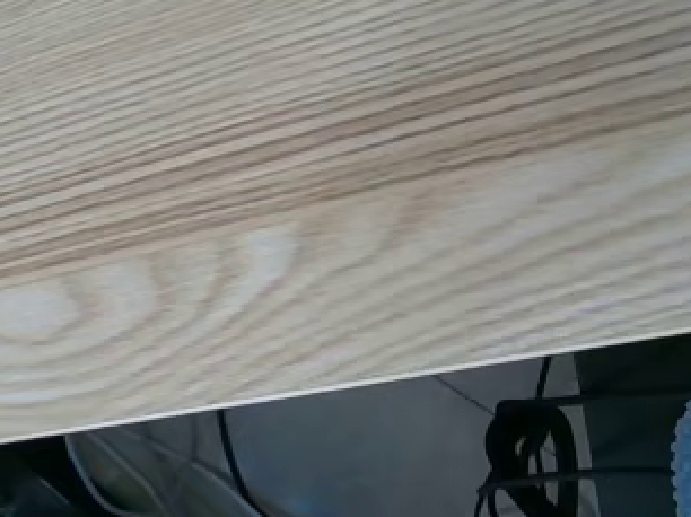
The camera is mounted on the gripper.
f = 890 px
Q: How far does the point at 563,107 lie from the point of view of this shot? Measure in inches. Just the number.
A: 6.5
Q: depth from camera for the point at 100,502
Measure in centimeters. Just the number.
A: 91.0
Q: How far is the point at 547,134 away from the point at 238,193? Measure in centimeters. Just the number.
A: 6.0
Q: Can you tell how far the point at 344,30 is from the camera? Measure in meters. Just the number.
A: 0.177
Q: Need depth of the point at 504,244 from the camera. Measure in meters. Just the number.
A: 0.165
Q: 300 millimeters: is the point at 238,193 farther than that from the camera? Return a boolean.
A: false
